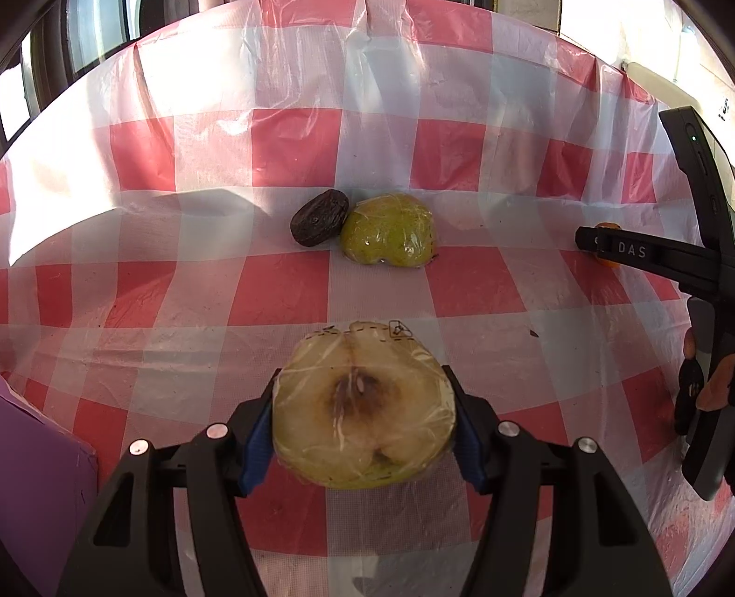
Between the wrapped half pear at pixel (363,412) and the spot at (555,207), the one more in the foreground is the wrapped half pear at pixel (363,412).
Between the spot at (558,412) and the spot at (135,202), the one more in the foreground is the spot at (558,412).
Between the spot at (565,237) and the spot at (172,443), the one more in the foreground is the spot at (172,443).
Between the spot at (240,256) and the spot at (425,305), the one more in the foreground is the spot at (425,305).
